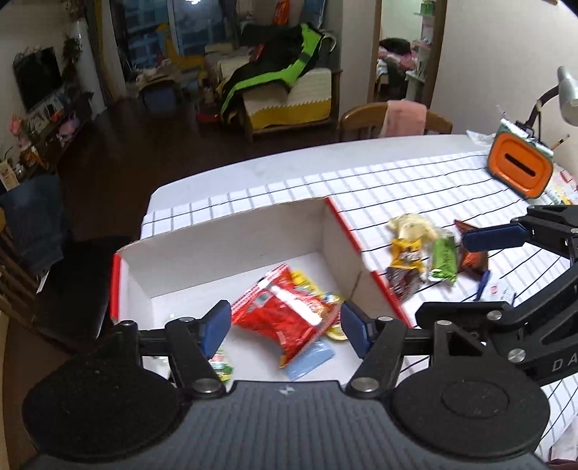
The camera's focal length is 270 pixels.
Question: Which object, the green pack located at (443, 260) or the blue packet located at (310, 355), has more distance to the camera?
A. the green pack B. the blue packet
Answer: A

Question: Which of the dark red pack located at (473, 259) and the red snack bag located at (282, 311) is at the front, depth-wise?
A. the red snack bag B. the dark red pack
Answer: A

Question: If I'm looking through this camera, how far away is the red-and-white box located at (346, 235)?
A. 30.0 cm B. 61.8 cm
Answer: A

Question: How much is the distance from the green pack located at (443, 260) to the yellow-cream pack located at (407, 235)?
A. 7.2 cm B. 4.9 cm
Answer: A

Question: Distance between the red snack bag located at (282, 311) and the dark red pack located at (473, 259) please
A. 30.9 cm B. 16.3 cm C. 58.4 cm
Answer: A

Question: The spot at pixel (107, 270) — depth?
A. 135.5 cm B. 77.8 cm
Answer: B

